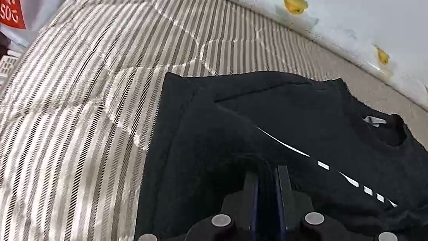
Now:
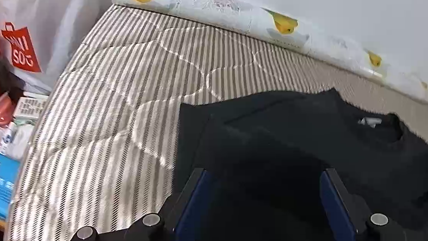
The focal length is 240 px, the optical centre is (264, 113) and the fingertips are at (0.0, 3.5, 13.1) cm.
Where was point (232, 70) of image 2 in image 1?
[231, 44]
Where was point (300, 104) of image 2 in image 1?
[303, 91]
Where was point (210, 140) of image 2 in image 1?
[194, 119]
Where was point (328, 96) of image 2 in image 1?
[334, 87]
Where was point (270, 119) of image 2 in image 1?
[266, 104]
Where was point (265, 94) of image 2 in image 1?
[265, 74]
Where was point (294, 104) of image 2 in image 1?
[296, 90]
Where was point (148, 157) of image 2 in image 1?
[120, 133]
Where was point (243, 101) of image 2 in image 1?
[239, 79]
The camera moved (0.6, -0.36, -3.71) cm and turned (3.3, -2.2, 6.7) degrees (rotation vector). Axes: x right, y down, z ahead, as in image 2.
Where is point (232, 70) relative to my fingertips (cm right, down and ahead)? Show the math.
Same point in image 1: (231, 44)
Lens distortion: small
Corrected for the turn = (231, 44) rotated by (-3.3, 2.2, -6.7) degrees = (234, 63)
Disparity in y = 63 - 70 = -7 px, too small to triangulate
Depth ≈ 31.3 cm
Right of the camera ≈ -4.3 cm
Down from the camera ≈ -5.7 cm
From the fingertips = (right, down, depth) - fingertips = (-4.3, -5.7, 31.3) - (0.0, 3.5, 13.1) = (-4.3, -9.2, 18.2) cm
Between the fingers? no
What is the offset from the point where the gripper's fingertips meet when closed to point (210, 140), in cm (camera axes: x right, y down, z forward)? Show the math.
Same point in image 1: (194, 119)
Lens distortion: small
Corrected for the turn = (194, 119) rotated by (-3.3, 2.2, -6.7) degrees = (206, 140)
Disparity in x = 206 - 210 = -4 px, too small to triangulate
Depth ≈ 20.4 cm
Right of the camera = (x - centre x) × depth / focal length = (210 - 264) × 20.4 / 240 = -4.6 cm
Down from the camera = (y - centre y) × depth / focal length = (140 - 113) × 20.4 / 240 = 2.3 cm
From the fingertips = (right, down, depth) - fingertips = (-4.6, 2.3, 20.4) - (0.0, 3.5, 13.1) = (-4.6, -1.2, 7.3) cm
Between the fingers? no
